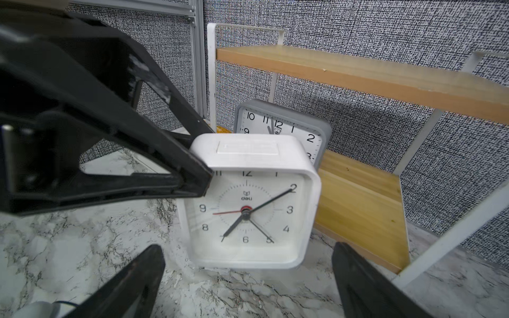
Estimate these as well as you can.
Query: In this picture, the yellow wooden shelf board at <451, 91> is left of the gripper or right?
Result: right
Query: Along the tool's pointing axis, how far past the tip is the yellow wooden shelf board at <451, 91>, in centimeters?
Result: about 8.1cm
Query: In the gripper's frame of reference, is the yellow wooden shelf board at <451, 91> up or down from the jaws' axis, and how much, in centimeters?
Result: up by 6.7cm
